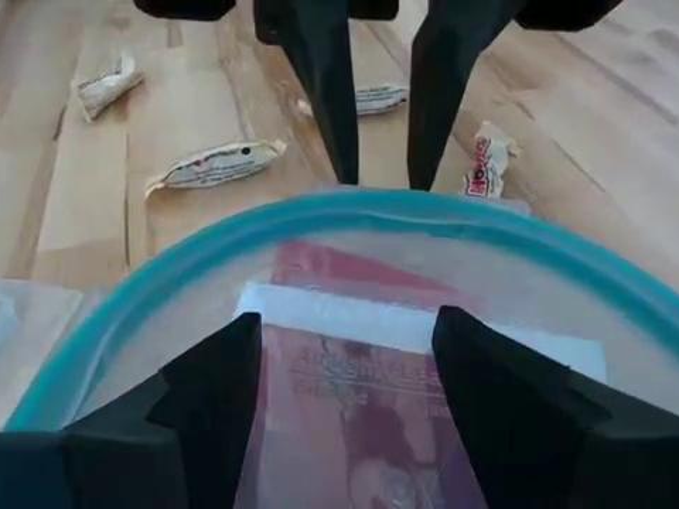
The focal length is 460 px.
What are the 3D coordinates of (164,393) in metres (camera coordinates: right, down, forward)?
(-0.025, 0.020, 0.065)

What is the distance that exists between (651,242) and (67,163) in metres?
0.32

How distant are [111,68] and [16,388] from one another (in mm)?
258

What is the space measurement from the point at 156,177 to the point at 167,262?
0.487 ft

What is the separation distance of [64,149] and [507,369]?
0.947ft

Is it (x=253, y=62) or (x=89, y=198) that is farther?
(x=253, y=62)

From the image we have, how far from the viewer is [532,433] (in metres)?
0.07

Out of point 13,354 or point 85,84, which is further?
point 85,84

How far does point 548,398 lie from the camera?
0.07 metres

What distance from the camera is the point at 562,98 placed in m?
0.31

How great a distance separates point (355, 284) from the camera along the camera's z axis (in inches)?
5.08

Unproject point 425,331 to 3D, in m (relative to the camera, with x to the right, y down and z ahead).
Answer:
(0.022, 0.020, 0.124)

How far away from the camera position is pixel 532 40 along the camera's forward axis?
365 millimetres

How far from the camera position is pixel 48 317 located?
19.4cm

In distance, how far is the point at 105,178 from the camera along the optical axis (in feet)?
0.83

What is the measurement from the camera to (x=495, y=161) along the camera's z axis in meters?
0.26

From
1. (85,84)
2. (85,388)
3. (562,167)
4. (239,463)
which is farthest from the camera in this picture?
(85,84)
